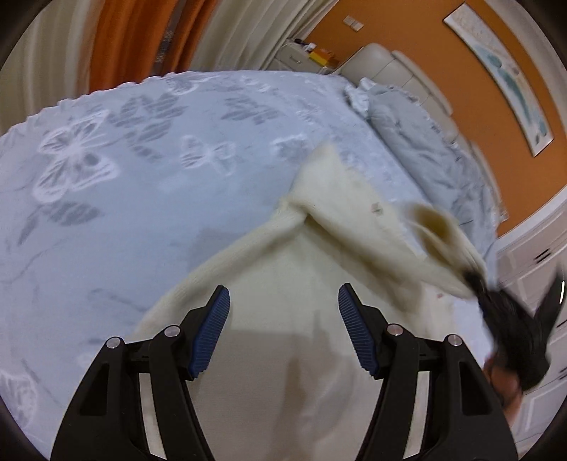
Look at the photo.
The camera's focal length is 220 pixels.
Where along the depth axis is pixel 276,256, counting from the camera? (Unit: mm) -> Its depth is about 184 mm.
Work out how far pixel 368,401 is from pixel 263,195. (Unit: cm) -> Looks like 24.4 cm.
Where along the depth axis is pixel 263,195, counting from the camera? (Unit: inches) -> Approximately 8.7 in.
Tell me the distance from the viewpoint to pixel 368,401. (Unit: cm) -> It's roughly 16.0 cm from the lens.
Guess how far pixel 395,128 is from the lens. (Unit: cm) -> Close to 66.6 cm.
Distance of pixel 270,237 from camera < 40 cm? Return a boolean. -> True
